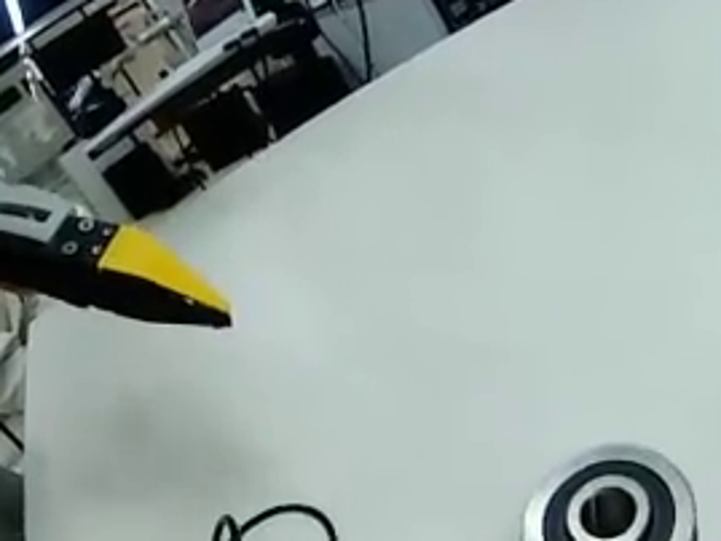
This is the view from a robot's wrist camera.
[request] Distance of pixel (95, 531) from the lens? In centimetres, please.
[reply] around 19.7 centimetres
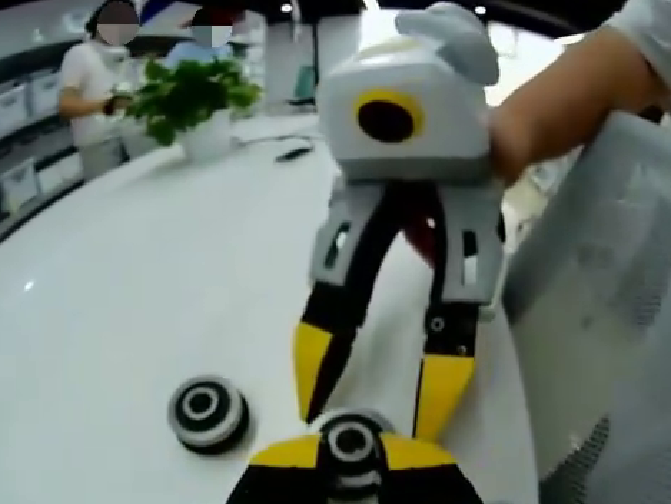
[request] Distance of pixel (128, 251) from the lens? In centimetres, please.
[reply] around 31.4 centimetres
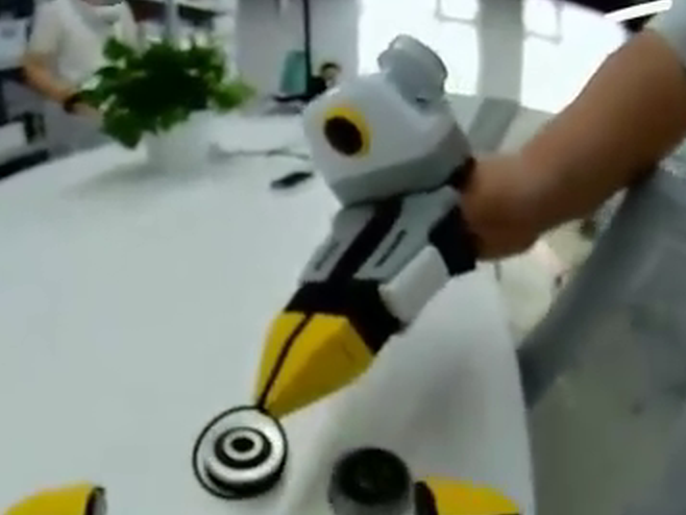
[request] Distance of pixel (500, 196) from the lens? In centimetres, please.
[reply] around 22.2 centimetres
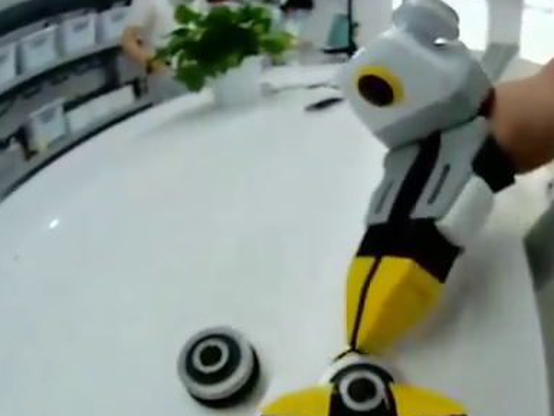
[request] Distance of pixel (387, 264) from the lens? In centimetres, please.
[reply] around 12.9 centimetres
